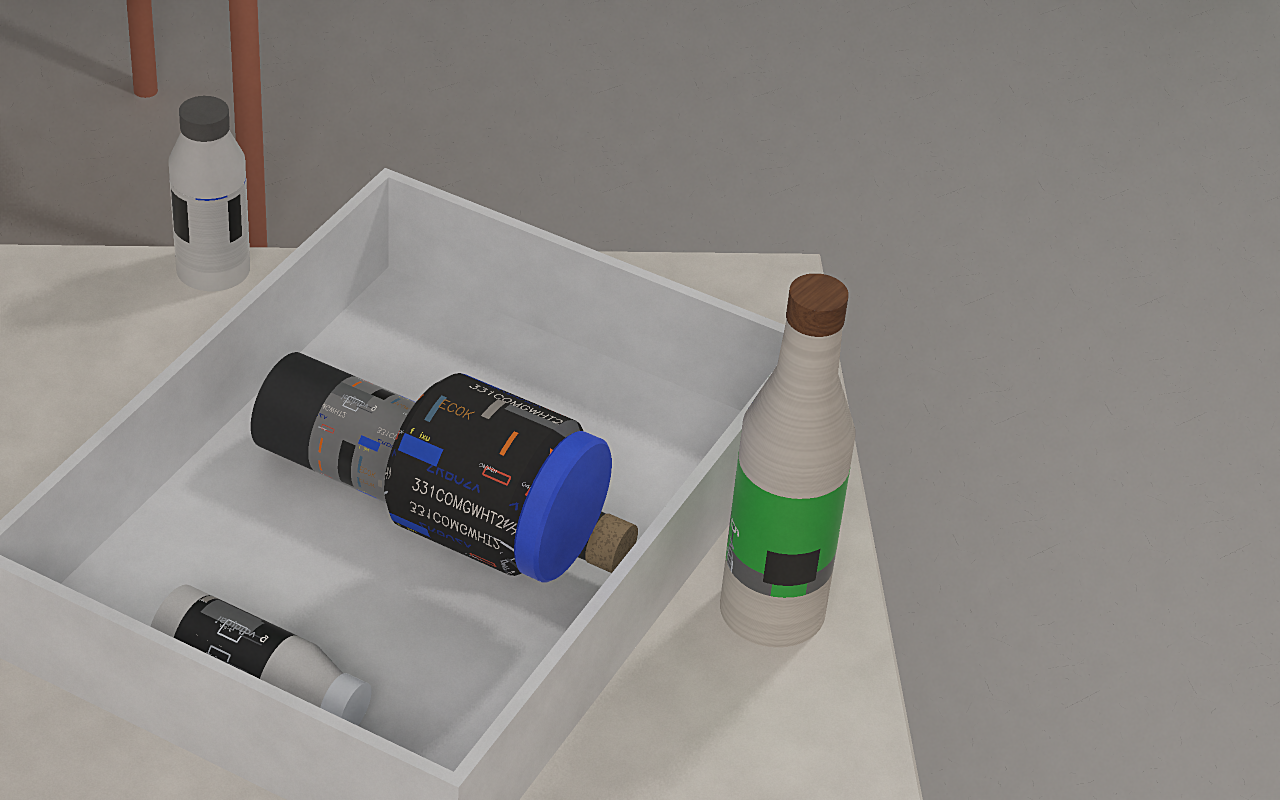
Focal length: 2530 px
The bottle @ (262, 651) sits 132 centimeters from the camera.
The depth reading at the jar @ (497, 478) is 131 centimeters.
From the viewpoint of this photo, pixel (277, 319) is 152 centimeters away.
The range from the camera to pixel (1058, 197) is 293 centimeters.
